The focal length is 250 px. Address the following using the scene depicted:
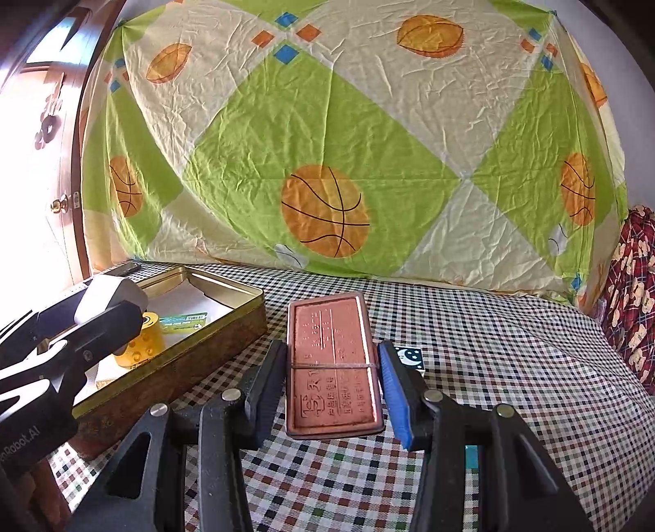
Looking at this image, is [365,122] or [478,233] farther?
[478,233]

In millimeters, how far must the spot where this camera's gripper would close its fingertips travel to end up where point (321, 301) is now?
27

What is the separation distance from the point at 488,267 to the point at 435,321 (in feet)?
0.58

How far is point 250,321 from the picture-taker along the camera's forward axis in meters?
0.27

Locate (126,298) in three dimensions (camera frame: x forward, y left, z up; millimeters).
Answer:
(92, 99, -8)

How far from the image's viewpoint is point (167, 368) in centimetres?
17.4

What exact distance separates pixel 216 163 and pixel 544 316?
2.191 ft

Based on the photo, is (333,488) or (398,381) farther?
(333,488)

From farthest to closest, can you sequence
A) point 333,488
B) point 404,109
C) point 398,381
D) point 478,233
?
point 478,233 > point 404,109 > point 333,488 > point 398,381

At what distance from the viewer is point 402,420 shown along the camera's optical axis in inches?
2.85

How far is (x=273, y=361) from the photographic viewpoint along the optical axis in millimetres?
99

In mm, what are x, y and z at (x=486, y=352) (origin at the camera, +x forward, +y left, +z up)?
(270, -202, -91)

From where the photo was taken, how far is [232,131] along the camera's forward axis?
0.37 meters

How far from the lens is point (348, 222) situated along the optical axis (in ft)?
1.35

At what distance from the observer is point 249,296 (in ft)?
1.03

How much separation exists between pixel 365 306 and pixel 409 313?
10.12 inches

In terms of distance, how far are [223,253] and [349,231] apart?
273mm

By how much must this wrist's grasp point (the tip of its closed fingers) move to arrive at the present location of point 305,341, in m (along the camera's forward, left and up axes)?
(-0.010, 0.013, 0.008)

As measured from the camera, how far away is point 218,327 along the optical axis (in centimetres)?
22.8

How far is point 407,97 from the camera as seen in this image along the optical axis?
1.057 feet

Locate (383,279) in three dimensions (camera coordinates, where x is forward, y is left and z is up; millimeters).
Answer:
(458, -97, 4)

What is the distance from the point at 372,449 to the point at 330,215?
0.35 metres

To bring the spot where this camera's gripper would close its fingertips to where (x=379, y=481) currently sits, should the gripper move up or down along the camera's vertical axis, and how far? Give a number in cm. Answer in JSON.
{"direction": "down", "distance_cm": 10.3}

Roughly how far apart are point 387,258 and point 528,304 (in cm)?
30.1

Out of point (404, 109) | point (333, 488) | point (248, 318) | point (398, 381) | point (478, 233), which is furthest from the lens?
point (478, 233)

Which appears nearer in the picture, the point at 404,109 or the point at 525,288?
the point at 404,109

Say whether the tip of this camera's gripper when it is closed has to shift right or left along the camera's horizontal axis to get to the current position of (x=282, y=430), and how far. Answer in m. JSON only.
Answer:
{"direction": "left", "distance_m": 0.039}
